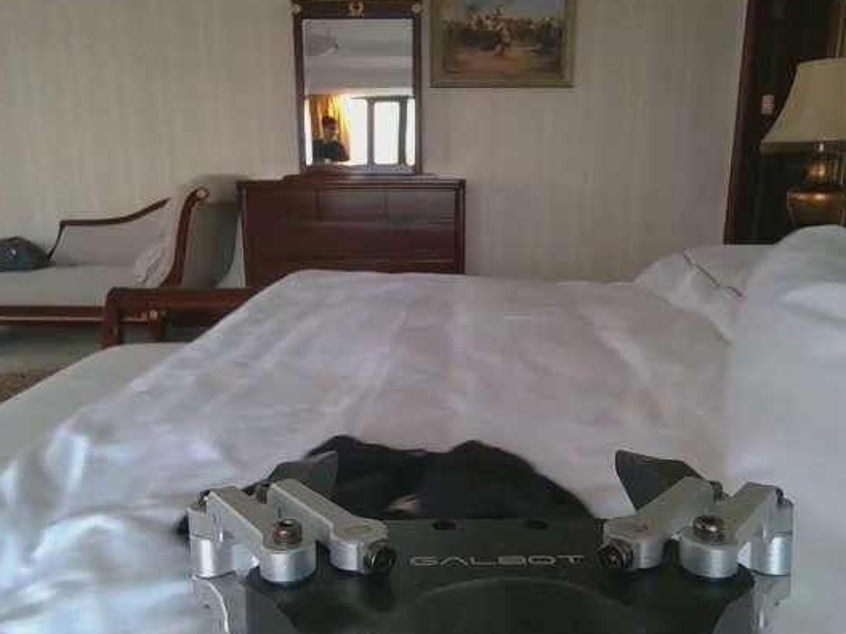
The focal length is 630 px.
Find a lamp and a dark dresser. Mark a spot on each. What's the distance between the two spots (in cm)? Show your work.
Lamp: at (830, 112), depth: about 224.0 cm
Dark dresser: at (306, 220), depth: about 321.3 cm
Gap across the image: about 209.2 cm
Depth gap = 321.3 - 224.0 = 97.3 cm
Distance = sqrt(gap across the image^2 + depth gap^2) = sqrt(209.2^2 + 97.3^2) = 230.7 cm
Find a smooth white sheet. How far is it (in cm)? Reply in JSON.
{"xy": [61, 596], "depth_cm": 45.4}
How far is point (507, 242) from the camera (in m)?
3.68
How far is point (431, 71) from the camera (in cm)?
347.0
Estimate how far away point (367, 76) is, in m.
3.45
